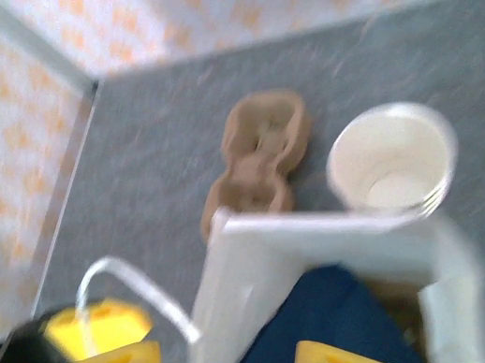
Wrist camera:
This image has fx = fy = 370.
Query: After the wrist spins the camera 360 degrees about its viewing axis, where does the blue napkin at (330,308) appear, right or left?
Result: right
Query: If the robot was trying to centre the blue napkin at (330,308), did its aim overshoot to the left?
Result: yes
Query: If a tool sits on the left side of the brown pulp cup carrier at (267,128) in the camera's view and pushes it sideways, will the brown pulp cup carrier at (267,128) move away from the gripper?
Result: yes
